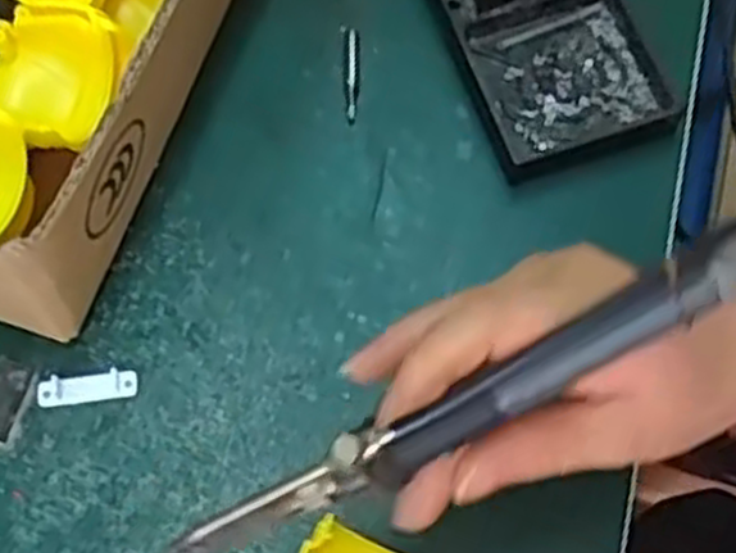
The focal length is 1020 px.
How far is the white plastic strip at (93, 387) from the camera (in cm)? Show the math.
Opposite edges: (34, 394), (138, 383)
Real span ≈ 3.9 cm
Apparent span = sqrt((138 - 34)^2 + (394 - 383)^2) = 105 px
Depth = focal length * real span / apparent span = 1020 * 3.9 / 105 = 37.9 cm
